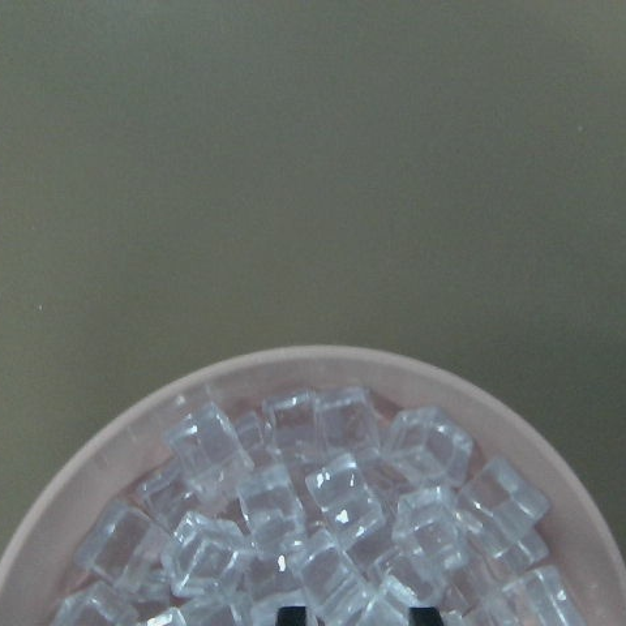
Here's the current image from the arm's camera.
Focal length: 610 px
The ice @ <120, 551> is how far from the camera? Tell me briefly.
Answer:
Roughly 21.5 centimetres from the viewpoint.
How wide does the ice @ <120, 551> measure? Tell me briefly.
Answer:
I'd estimate 2.5 centimetres.
